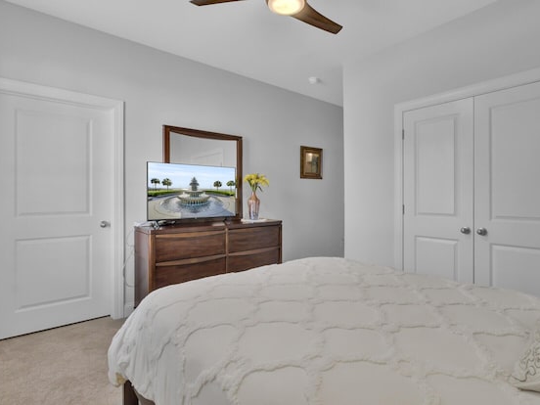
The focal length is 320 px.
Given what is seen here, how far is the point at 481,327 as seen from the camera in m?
1.04

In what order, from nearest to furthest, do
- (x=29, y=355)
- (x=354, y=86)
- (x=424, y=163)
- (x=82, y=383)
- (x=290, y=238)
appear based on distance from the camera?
(x=82, y=383)
(x=29, y=355)
(x=424, y=163)
(x=354, y=86)
(x=290, y=238)

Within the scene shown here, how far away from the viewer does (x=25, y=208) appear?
2709 millimetres

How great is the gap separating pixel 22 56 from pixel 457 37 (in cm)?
359

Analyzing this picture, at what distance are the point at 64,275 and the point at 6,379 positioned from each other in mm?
964

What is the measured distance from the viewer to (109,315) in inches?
123

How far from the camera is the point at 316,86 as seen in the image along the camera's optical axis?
14.1ft

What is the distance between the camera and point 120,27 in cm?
293

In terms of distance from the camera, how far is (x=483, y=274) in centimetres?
247

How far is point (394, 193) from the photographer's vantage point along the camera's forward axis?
3.05 meters

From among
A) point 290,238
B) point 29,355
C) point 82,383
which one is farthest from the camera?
point 290,238

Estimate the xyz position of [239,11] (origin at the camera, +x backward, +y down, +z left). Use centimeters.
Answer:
(-261, -157, 25)

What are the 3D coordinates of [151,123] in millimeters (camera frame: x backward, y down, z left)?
(-3304, -806, 1210)

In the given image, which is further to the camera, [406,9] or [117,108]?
[117,108]

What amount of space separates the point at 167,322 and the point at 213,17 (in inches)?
99.8

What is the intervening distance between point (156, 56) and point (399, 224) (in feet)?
9.81

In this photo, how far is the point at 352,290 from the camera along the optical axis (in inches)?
57.1

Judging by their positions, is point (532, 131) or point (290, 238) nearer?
point (532, 131)

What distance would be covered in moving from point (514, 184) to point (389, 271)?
1.34m

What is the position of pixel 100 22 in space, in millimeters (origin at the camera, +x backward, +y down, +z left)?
(-2858, -1577, 1485)

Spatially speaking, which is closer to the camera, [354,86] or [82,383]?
[82,383]

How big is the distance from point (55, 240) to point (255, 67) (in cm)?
270

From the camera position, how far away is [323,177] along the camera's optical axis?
194 inches
